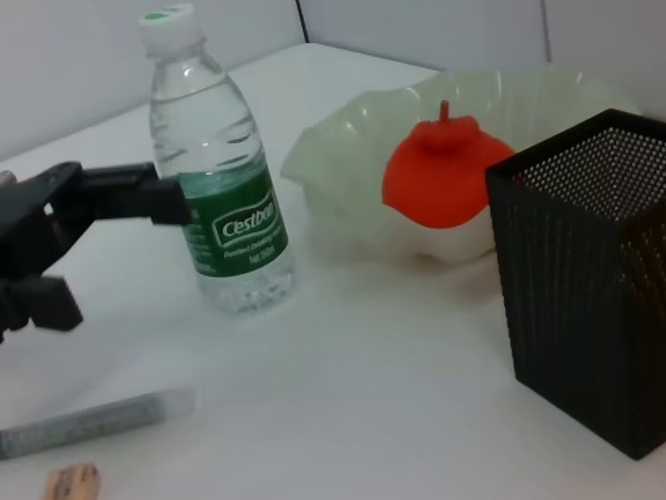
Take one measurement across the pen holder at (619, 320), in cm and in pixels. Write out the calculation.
Physical size ~ 13.8 cm
Opposite edges: (610, 111), (610, 442)
Apparent size = 442 - 111 = 331 px
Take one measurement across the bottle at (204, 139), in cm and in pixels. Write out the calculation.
Physical size ~ 18.0 cm
Opposite edges: (164, 8), (257, 310)
Apparent size = sqrt((257 - 164)**2 + (310 - 8)**2) = 316 px
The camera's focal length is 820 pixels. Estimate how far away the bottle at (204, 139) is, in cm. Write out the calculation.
Depth = focal length * physical size / apparent size = 820 * 18.0 / 316 = 46.7 cm
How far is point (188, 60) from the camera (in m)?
0.432
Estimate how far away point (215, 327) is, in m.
0.481
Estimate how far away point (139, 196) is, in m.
0.417
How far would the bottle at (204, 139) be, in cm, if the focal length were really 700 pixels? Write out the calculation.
Depth = focal length * physical size / apparent size = 700 * 18.0 / 316 = 39.9 cm
